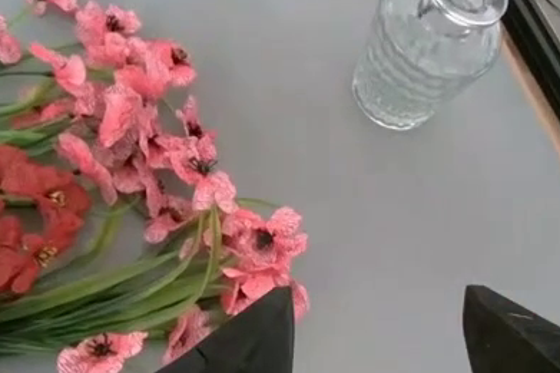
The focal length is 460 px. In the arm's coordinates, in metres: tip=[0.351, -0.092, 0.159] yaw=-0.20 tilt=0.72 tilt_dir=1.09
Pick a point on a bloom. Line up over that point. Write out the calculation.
Bloom: at (89, 363)
Going straight down, the gripper lands at: (286, 353)
Offset right in the image ≈ -0.087 m
Offset up in the image ≈ -0.009 m
Image right, in the arm's axes = (cos(yaw), sin(yaw)) = (cos(-0.20), sin(-0.20)) = (0.980, -0.199)
Image up, in the arm's axes = (-sin(yaw), cos(yaw)) = (0.199, 0.980)
Move = offset right * image right + offset up * image up = -0.087 * (0.980, -0.199) + (-0.009) * (0.199, 0.980) = (-0.087, 0.008) m
Goal = tip + move = (0.351, -0.092) + (-0.087, 0.008) = (0.264, -0.084) m
Length of the move = sqrt((-0.087)^2 + 0.008^2) = 0.087 m
Lined up already (within 0.02 m)? 0.087 >= 0.02, so no
